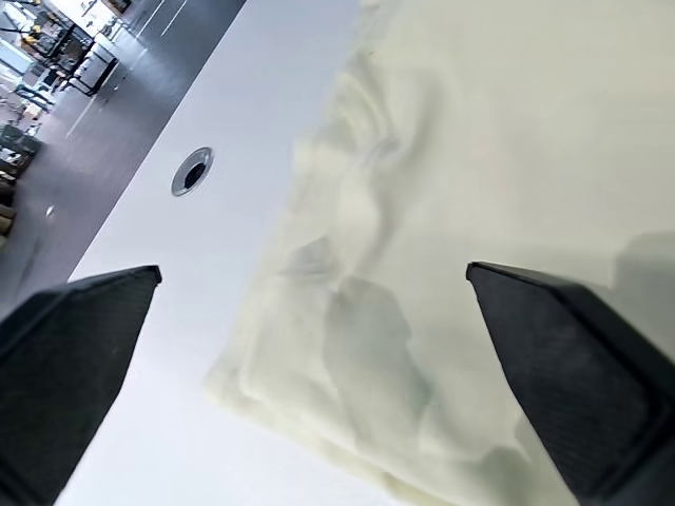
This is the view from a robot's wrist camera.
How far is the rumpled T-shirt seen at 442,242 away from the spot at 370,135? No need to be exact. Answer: It comes to 107 millimetres.
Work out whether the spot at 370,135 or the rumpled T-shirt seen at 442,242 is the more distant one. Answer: Farther: the spot at 370,135
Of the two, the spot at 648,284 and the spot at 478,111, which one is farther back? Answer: Probably the spot at 478,111.
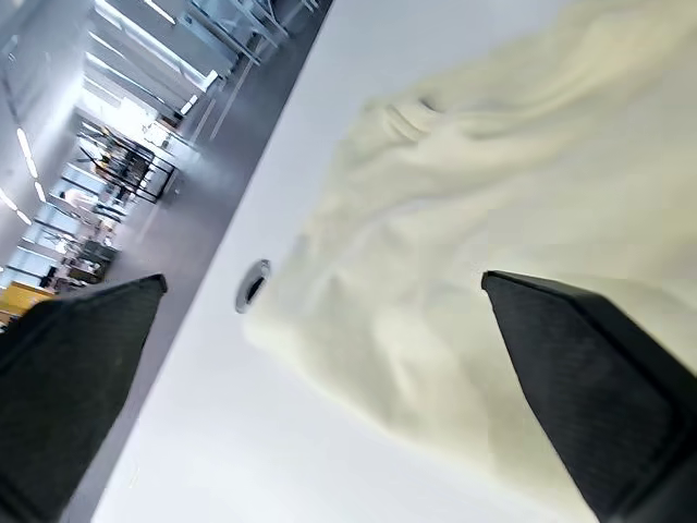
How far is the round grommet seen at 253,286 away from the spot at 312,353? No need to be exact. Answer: It comes to 176 millimetres.
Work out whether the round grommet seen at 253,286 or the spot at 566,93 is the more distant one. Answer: Farther: the round grommet seen at 253,286
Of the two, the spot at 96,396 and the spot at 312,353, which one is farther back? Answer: Probably the spot at 312,353.
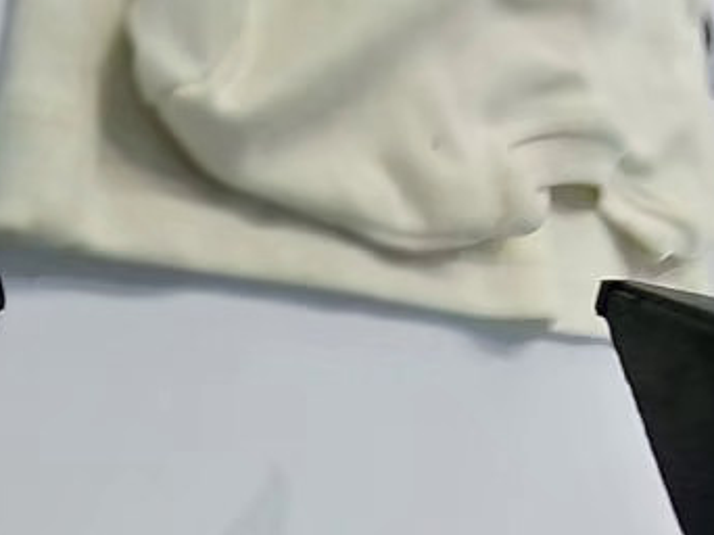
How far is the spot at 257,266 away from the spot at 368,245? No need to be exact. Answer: It comes to 32 millimetres.
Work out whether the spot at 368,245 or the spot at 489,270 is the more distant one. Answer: Farther: the spot at 489,270
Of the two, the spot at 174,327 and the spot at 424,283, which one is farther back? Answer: Probably the spot at 424,283.
